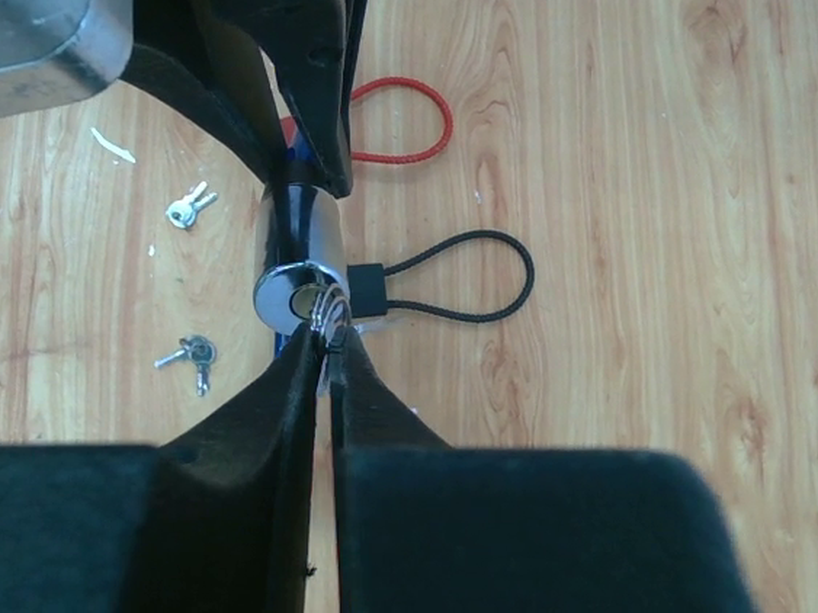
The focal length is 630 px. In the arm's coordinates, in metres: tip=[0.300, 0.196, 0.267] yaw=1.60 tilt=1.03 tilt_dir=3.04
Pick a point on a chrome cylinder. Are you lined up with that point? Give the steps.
Chrome cylinder: at (302, 265)
Where the gripper would land if lowered straight down: (264, 352)
Gap right in the image: about -0.006 m (measured in the arm's xy plane; from this camera angle, the point appears right of the landing spot)
Gap up in the image: about 0.019 m
Image right, in the arm's axes = (cos(yaw), sin(yaw)) = (cos(1.60), sin(1.60)) = (-0.029, 1.000)
Image up, in the arm's axes = (-sin(yaw), cos(yaw)) = (-1.000, -0.029)
Move = gap right * image right + gap up * image up = -0.006 * (-0.029, 1.000) + 0.019 * (-1.000, -0.029) = (-0.019, -0.007) m
Goal = tip + move = (0.300, 0.196) + (-0.019, -0.007) = (0.281, 0.189) m
Length of the move = sqrt((-0.019)^2 + (-0.007)^2) = 0.02025 m
Lined up (within 0.02 m)? 0.02025 >= 0.02, so no
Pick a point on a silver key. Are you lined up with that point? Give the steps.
Silver key: at (182, 209)
Where the gripper would land if lowered straight down: (264, 352)
Gap right in the image: about -0.054 m
Gap up in the image: about 0.090 m
Image right, in the arm's axes = (cos(yaw), sin(yaw)) = (cos(1.60), sin(1.60)) = (-0.029, 1.000)
Image up, in the arm's axes = (-sin(yaw), cos(yaw)) = (-1.000, -0.029)
Move = gap right * image right + gap up * image up = -0.054 * (-0.029, 1.000) + 0.090 * (-1.000, -0.029) = (-0.088, -0.057) m
Goal = tip + move = (0.300, 0.196) + (-0.088, -0.057) = (0.212, 0.139) m
Length of the move = sqrt((-0.088)^2 + (-0.057)^2) = 0.105 m
Lined up (within 0.02 m)? 0.105 >= 0.02, so no
